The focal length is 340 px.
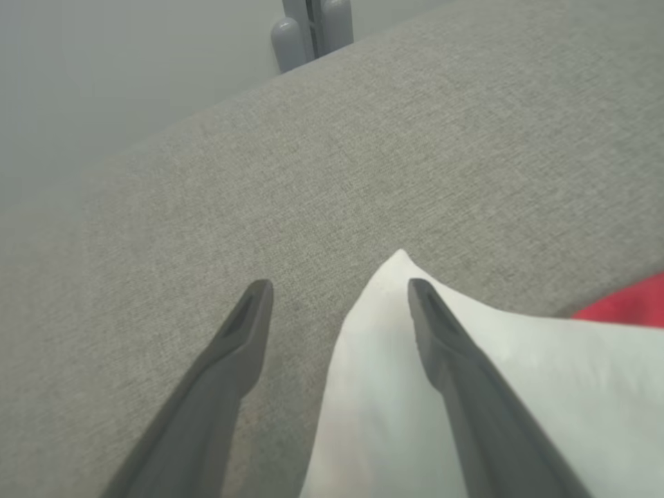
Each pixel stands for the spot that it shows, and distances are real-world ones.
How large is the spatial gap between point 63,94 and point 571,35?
17.17 inches

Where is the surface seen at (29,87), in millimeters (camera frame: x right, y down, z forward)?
(-288, -154, 327)

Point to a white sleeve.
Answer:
[596, 393]

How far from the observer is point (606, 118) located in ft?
0.508

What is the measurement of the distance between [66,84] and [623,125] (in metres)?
0.455

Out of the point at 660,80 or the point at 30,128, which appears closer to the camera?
the point at 660,80

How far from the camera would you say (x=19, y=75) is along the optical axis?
31.6 centimetres

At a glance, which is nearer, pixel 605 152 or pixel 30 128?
pixel 605 152

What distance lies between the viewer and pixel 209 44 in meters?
0.380

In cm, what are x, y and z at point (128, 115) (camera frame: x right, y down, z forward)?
(-23.3, -15.2, 39.8)

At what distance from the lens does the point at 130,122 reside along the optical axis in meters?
0.404

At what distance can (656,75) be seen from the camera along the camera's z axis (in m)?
0.167

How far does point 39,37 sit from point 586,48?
1.391 feet

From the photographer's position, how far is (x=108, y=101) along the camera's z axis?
0.375 metres

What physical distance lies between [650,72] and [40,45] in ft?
1.512

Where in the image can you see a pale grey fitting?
(313, 28)

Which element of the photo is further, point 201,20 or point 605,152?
point 201,20

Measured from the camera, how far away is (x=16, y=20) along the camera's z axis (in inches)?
11.24

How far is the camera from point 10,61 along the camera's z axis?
0.995 ft
